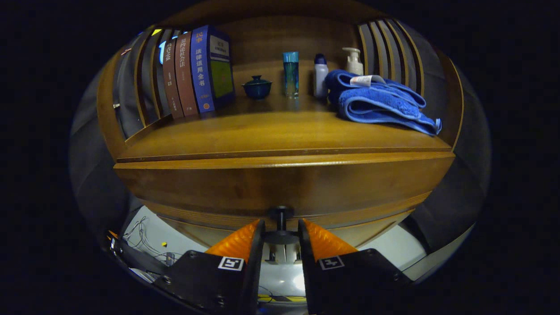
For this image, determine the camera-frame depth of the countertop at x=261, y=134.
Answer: 13.2 centimeters
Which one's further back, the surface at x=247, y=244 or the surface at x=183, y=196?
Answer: the surface at x=183, y=196
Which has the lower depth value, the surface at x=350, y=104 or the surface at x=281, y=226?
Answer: the surface at x=281, y=226
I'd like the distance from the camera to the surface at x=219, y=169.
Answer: 10.3 centimeters
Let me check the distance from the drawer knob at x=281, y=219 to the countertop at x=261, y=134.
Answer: 9.1 centimeters
